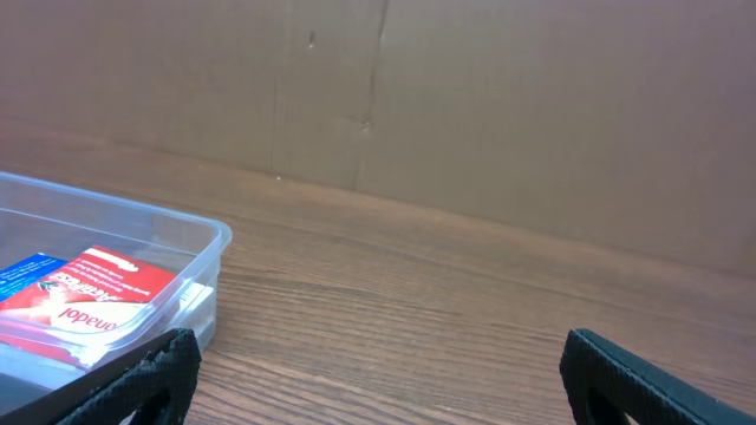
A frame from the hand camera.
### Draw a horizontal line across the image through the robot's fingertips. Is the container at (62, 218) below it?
no

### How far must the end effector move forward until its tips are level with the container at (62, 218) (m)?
0.215 m

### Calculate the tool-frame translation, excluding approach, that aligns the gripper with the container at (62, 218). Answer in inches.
left 10.5 in; down 2.7 in

